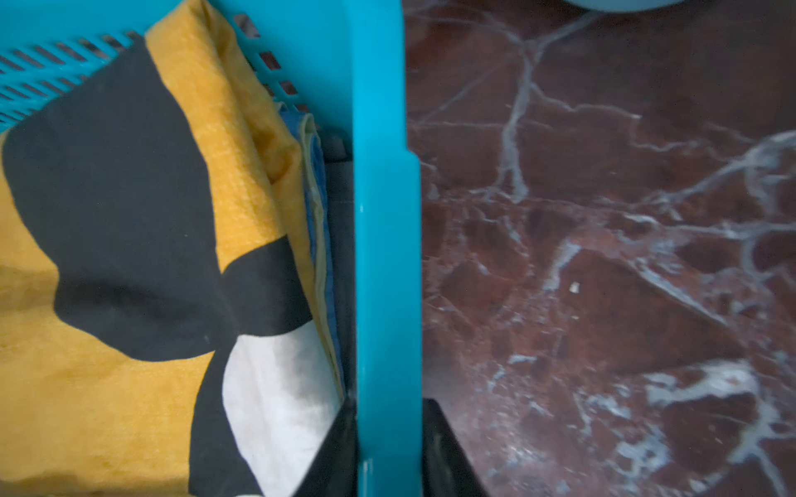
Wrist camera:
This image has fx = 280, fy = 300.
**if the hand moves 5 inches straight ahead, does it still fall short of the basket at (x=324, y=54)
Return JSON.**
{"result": false}

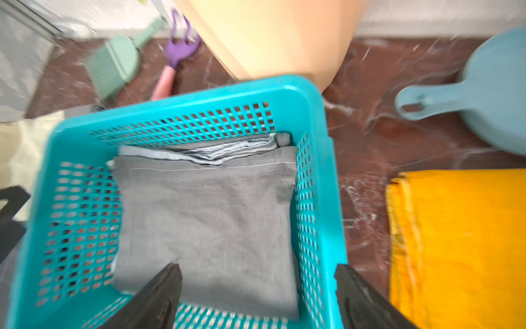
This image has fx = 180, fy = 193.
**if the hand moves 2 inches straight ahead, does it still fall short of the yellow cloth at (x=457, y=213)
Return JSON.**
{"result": true}

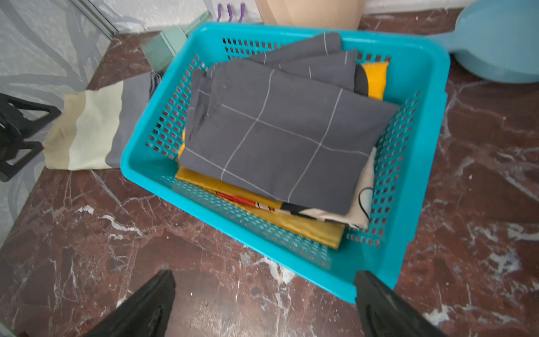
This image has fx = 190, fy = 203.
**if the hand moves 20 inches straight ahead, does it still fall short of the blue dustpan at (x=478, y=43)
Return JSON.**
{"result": false}

